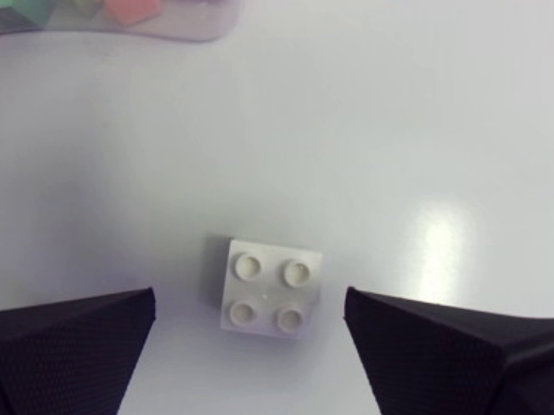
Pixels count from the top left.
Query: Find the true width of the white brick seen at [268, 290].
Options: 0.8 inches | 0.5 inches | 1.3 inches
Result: 1.3 inches
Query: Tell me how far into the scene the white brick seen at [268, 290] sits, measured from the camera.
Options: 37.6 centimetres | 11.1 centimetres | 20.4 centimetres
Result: 11.1 centimetres
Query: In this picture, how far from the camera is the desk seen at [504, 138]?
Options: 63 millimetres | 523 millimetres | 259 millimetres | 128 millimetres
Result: 128 millimetres
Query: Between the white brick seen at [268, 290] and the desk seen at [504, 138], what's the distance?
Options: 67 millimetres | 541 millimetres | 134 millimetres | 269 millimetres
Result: 134 millimetres
